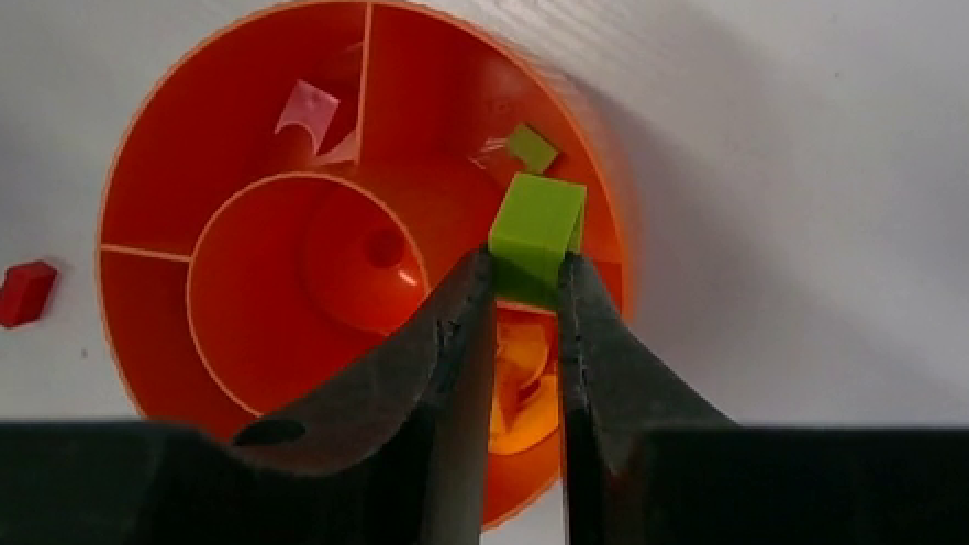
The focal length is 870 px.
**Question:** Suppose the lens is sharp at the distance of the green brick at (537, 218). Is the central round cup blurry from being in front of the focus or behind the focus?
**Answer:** Behind the focus.

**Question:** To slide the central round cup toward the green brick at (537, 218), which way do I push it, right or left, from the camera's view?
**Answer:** Right.

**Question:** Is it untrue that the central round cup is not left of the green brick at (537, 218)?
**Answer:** Yes.

